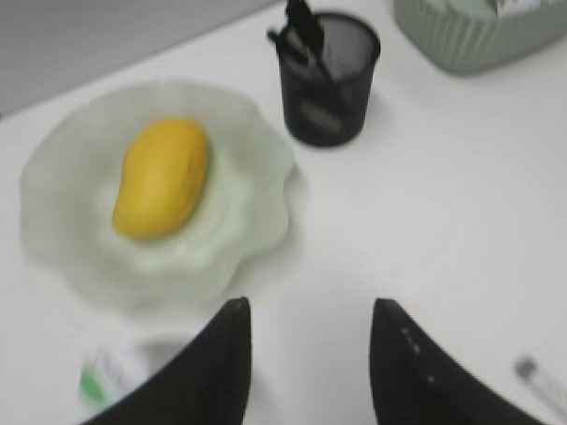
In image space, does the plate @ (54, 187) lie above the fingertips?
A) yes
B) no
A
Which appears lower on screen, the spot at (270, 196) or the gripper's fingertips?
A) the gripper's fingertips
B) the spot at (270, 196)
A
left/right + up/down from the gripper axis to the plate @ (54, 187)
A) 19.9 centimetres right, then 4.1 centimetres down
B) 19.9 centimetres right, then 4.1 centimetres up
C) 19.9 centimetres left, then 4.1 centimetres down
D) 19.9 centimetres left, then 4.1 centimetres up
C
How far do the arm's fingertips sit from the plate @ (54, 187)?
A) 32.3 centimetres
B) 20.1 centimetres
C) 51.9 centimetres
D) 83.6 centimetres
A
